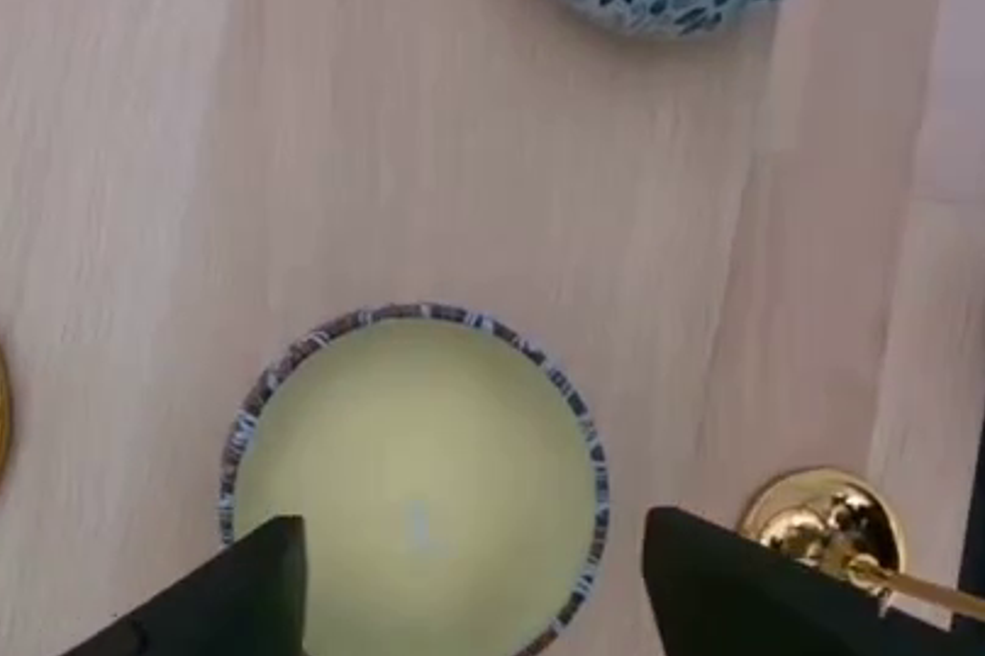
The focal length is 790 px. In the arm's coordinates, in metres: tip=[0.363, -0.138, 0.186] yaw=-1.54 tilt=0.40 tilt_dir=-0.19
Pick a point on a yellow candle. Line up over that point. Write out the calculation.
Yellow candle: at (415, 496)
Where the gripper would land: (449, 524)
Offset right in the picture ≈ -0.006 m
Offset up in the picture ≈ 0.005 m
Picture right, in the arm's axes = (cos(yaw), sin(yaw)) = (cos(-1.54), sin(-1.54)) = (0.031, -1.000)
Picture up, in the arm's axes = (-sin(yaw), cos(yaw)) = (1.000, 0.031)
Move = offset right × picture right + offset up × picture up = -0.006 × (0.031, -1.000) + 0.005 × (1.000, 0.031) = (0.005, 0.006) m
Target = tip + move = (0.363, -0.138) + (0.005, 0.006) = (0.368, -0.132) m
Length of the move = √(0.005² + 0.006²) = 0.008 m
Already lined up (within 0.02 m)? 0.008 < 0.02, so yes
